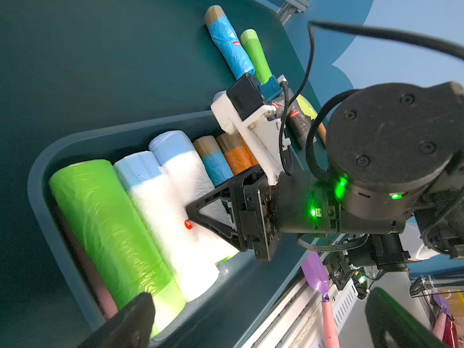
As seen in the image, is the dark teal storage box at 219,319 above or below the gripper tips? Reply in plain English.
The dark teal storage box at 219,319 appears below the gripper tips in the image.
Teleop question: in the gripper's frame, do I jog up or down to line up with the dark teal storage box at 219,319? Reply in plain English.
Move down.
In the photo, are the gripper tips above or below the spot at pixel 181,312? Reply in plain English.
In the photo, the gripper tips are above the spot at pixel 181,312.
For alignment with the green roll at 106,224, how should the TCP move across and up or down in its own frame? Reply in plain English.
Go 0.121 m to the left and 0.021 m down.
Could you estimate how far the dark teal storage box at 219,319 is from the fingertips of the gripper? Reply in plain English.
It's 0.205 m.
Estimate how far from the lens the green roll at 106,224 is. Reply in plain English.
Roughly 0.169 m from the viewpoint.
